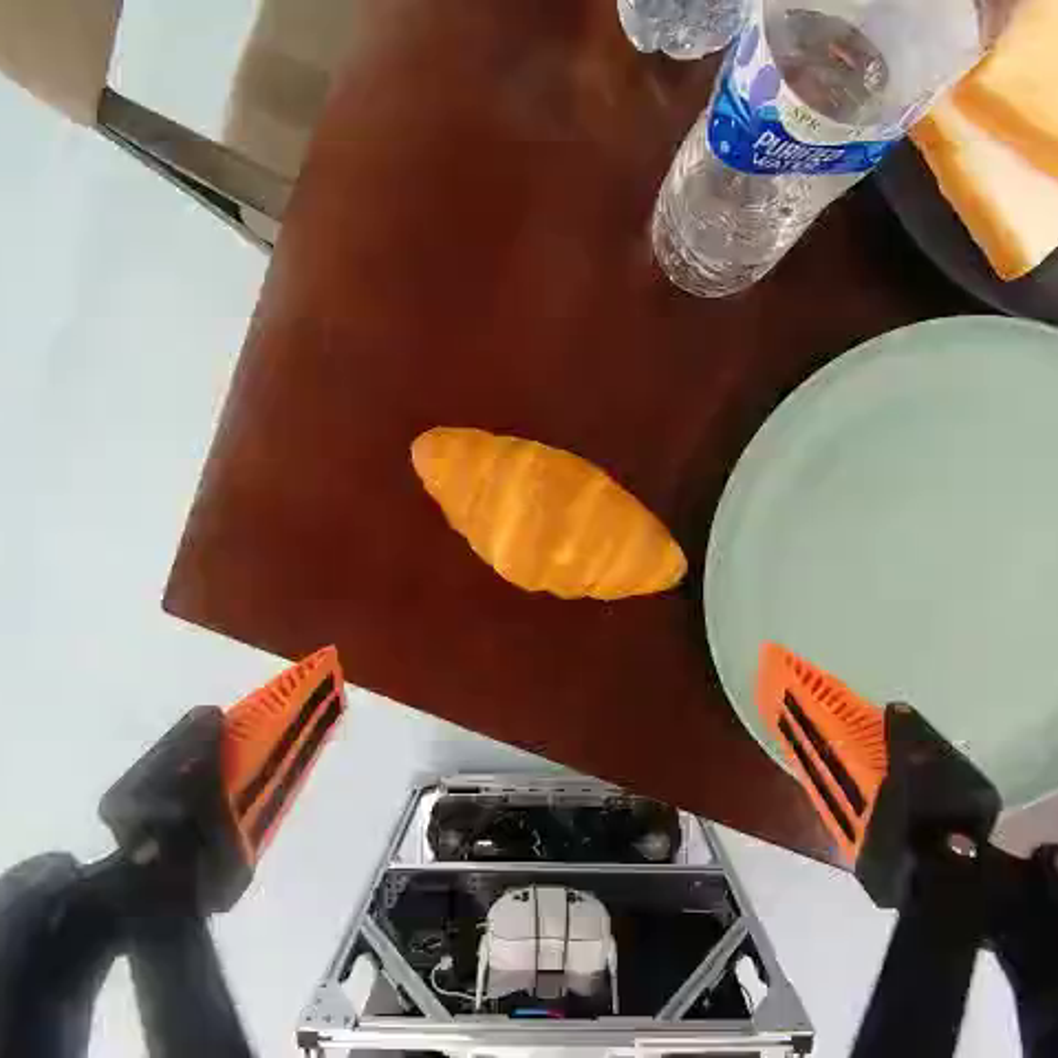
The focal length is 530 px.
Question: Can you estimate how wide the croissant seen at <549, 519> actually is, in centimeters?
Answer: I'd put it at 6.8 centimeters.

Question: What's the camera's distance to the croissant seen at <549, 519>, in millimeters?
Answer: 237 millimeters from the camera.

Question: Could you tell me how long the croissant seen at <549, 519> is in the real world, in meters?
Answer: Roughly 0.139 meters at its longest.

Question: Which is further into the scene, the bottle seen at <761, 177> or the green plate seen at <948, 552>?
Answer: The green plate sits farther back.

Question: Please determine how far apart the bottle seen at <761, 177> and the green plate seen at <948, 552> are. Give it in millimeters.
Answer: Best guess: 216 millimeters.

